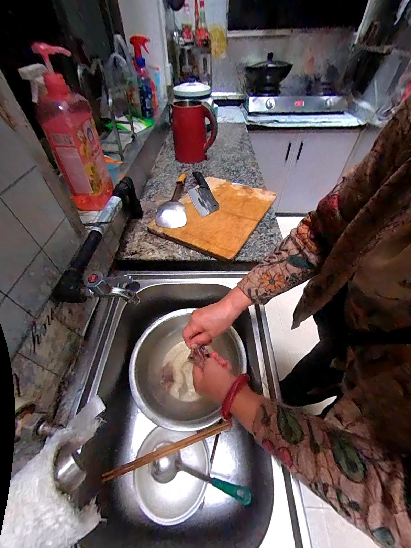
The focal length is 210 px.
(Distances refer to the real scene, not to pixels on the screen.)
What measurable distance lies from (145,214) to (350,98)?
164.4 centimetres

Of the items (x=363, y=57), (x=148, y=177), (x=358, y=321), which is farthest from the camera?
(x=363, y=57)

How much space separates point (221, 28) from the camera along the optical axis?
148.2 cm

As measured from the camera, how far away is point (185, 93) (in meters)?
1.113

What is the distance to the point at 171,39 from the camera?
1.186 metres

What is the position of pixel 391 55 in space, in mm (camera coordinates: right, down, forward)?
(1007, -1178, 1138)

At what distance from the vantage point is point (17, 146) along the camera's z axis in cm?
29.4

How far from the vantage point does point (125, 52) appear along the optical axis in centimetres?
94.2

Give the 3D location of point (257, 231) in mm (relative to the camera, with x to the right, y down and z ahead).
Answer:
(160, -132, 653)

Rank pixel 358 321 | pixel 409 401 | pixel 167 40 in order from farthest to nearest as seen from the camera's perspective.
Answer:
pixel 167 40 → pixel 358 321 → pixel 409 401

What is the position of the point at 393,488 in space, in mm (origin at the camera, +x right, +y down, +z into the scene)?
(179, 205, 201)

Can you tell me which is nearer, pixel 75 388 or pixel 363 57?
pixel 75 388

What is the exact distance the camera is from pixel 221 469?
1.475 ft

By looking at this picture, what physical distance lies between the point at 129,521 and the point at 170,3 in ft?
6.508

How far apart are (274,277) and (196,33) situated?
184.4 cm

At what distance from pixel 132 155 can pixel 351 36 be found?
1.849 meters

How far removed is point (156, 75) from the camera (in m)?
1.069

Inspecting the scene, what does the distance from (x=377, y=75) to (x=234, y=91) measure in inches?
37.55

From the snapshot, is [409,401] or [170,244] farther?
[170,244]

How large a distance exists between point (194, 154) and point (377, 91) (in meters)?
1.159

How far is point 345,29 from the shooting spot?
4.799 feet

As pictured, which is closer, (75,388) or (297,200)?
(75,388)

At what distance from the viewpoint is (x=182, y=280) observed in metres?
0.556
